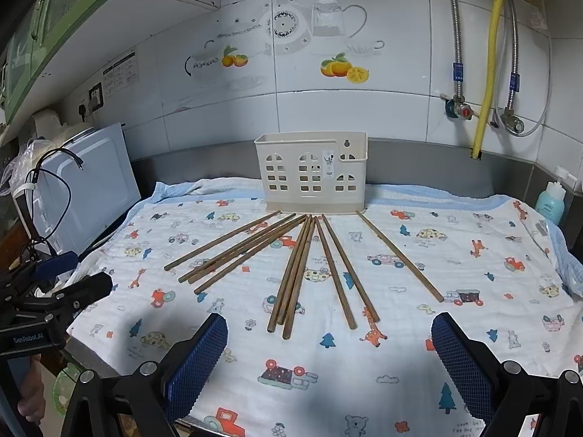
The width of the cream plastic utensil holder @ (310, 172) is 7.4in.
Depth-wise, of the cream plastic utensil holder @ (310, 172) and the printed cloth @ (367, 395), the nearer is the printed cloth.
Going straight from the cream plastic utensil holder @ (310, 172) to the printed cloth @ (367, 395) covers 13.8in.
